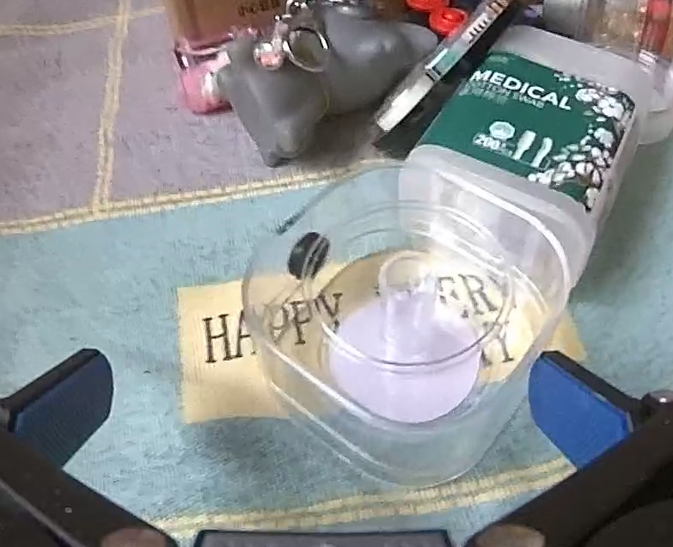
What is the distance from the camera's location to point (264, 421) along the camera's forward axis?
0.176 metres

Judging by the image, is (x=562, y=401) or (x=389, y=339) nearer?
(x=562, y=401)

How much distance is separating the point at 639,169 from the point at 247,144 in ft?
0.511

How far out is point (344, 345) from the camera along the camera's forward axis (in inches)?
7.50

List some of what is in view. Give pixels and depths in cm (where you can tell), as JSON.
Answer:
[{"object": "green MEDICAL label", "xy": [527, 135], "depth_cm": 18.3}, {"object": "clear plastic tub", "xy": [407, 341]}]

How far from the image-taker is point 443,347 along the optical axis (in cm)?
18.9

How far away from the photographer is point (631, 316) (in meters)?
0.190

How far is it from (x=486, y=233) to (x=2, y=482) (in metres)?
0.150

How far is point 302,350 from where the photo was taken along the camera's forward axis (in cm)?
19.0

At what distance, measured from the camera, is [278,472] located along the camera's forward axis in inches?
6.56

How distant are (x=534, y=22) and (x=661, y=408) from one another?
0.203 metres

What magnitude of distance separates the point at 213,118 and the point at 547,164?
14.4cm

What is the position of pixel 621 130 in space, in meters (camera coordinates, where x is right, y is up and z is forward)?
(0.090, 0.043, 0.184)

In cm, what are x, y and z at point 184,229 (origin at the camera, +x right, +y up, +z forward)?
(-5.4, 1.5, 22.2)

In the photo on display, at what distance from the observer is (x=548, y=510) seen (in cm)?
6.8

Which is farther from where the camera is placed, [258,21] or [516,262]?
[258,21]

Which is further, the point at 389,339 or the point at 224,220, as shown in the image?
the point at 224,220

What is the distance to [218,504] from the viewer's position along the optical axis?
16.1cm
